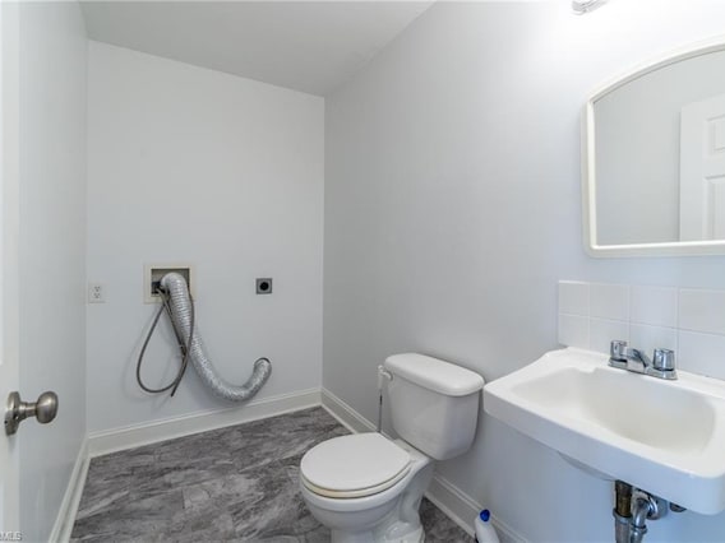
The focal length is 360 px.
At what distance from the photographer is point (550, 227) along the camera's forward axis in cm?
125

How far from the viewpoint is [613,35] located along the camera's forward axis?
1.07 meters

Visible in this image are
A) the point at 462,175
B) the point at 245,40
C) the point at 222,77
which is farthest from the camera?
the point at 222,77

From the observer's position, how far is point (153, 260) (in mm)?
2277

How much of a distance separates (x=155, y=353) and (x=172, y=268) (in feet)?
1.80

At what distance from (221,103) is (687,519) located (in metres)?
2.98

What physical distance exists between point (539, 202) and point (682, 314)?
556 millimetres

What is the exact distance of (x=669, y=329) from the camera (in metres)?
0.96

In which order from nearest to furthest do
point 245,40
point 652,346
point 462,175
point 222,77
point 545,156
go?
point 652,346, point 545,156, point 462,175, point 245,40, point 222,77

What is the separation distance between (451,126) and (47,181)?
162 cm

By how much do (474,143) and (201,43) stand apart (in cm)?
172

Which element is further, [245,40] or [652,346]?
[245,40]

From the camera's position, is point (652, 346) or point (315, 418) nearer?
point (652, 346)

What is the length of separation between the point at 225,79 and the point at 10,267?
2.26 meters

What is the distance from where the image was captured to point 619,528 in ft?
2.99

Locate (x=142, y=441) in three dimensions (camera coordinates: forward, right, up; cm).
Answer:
(228, -137, -106)

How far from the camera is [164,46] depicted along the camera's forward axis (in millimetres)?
2150

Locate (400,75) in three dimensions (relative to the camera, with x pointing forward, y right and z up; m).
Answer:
(1.97, 0.21, 1.09)

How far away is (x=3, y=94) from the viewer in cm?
60

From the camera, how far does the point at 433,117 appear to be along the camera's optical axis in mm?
1743

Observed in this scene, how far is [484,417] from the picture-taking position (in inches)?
59.2

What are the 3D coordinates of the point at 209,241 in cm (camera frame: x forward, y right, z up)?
(243, -102, 20)

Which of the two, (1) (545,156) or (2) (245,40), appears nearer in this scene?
(1) (545,156)
